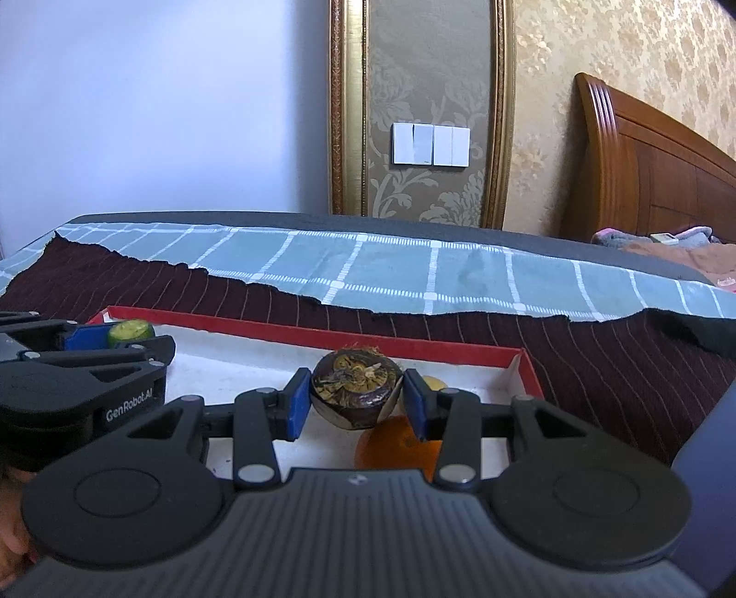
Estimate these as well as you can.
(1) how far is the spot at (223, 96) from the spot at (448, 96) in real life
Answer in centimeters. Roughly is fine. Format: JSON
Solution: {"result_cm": 52}
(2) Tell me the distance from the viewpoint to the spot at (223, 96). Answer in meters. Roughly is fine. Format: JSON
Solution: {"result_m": 0.68}
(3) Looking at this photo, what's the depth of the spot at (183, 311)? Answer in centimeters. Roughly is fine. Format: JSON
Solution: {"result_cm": 29}
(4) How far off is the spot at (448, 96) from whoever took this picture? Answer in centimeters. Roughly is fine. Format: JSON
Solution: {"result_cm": 63}
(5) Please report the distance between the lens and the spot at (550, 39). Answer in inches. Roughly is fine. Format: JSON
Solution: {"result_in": 23}
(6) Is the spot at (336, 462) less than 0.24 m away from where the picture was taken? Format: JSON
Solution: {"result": true}
